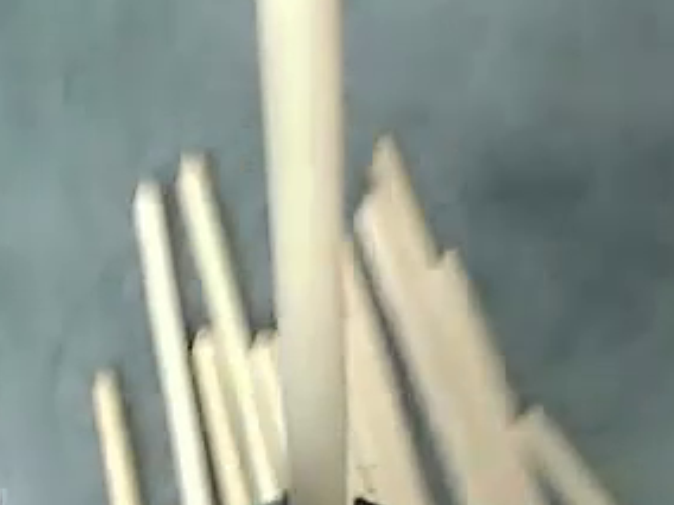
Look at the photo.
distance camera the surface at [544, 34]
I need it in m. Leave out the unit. 0.234
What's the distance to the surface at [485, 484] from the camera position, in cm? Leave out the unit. 23.8
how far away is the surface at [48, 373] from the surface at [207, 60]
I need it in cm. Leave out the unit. 7.3
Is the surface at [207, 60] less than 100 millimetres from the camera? No
